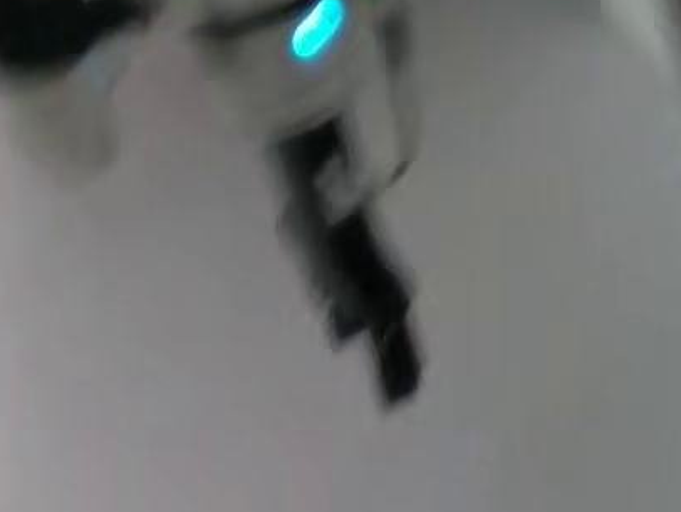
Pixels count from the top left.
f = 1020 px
### How much depth separates point column 228, row 410 from point column 150, row 193?
(a) 10 cm
(b) 14 cm
(c) 4 cm
(d) 7 cm
(b)

### Point column 609, row 245 or point column 277, row 261, which one's closer?
(a) point column 609, row 245
(b) point column 277, row 261
(a)

### Of the two, point column 527, row 170 and point column 579, row 504, which is closest to the camera?
(a) point column 579, row 504
(b) point column 527, row 170
(a)

### Distance of point column 168, row 101 relative to point column 150, row 193?
(a) 5 cm
(b) 2 cm
(c) 10 cm
(d) 1 cm
(c)

### distance camera point column 168, row 101
(a) 39 cm
(b) 86 cm
(b)

### Taking depth into account, what's the distance between point column 277, row 261 and point column 527, row 170?
(a) 60 cm
(b) 18 cm
(c) 33 cm
(d) 110 cm
(b)

### What is the true 3D distance from point column 609, row 245 to point column 228, row 410?
(a) 46 cm
(b) 15 cm
(c) 26 cm
(c)

